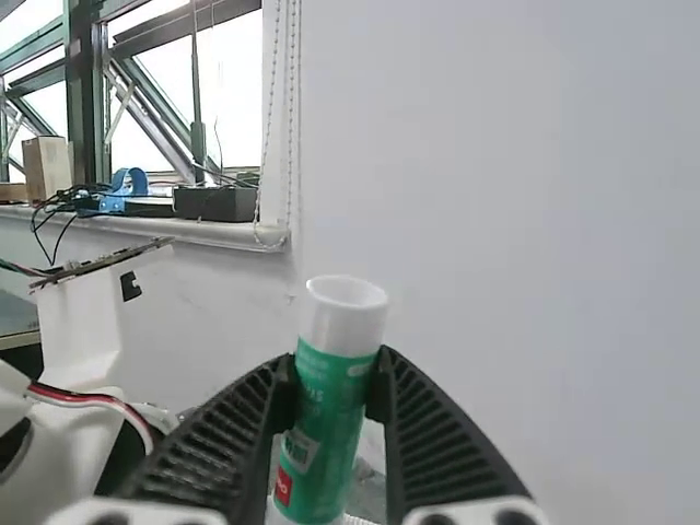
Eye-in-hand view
The spot at pixel (x=605, y=440) or the spot at pixel (x=203, y=233), farther from camera? Format: JSON -> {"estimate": "spot at pixel (x=203, y=233)"}
Looking at this photo, what's the depth of the spot at pixel (x=617, y=125) (centimeters)? Format: JSON -> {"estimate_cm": 42.1}
In this photo, does the spot at pixel (x=493, y=62) lie less than 30 cm from the point the shot was taken from? Format: JSON -> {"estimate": false}
Which of the spot at pixel (x=1, y=91) and the spot at pixel (x=289, y=282) is at the greater distance from the camera? Format: JSON -> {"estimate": "spot at pixel (x=1, y=91)"}
Checking: how far is the spot at pixel (x=636, y=141) from my camera right now (centimeters)? Format: JSON -> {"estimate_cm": 41.3}
